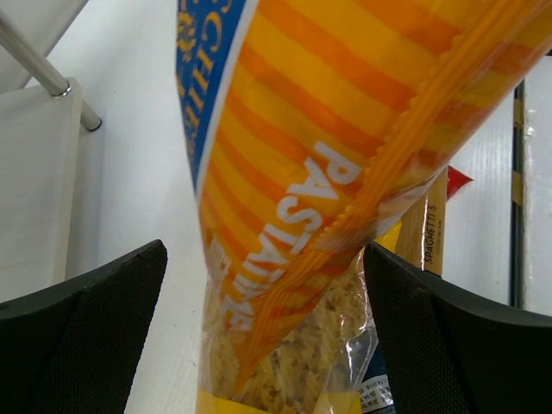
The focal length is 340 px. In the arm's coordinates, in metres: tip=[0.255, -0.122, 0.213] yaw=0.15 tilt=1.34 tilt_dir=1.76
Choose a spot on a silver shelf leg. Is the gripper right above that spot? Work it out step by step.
Silver shelf leg: pixel (14, 42)
Going straight down, the gripper lands at: (303, 318)
Offset right in the image ~ -0.280 m
Offset up in the image ~ 0.257 m
Image right, in the arm's axes = (cos(yaw), sin(yaw)) = (cos(0.15), sin(0.15)) = (0.989, 0.149)
Image up, in the arm's axes = (-sin(yaw), cos(yaw)) = (-0.149, 0.989)
Move = offset right * image right + offset up * image up = -0.280 * (0.989, 0.149) + 0.257 * (-0.149, 0.989) = (-0.315, 0.212) m
New position = tip + move = (0.255, -0.122) + (-0.315, 0.212) = (-0.060, 0.090) m
Length of the move = sqrt((-0.315)**2 + 0.212**2) = 0.380 m
Lined up (within 0.02 m)? 0.380 >= 0.02, so no
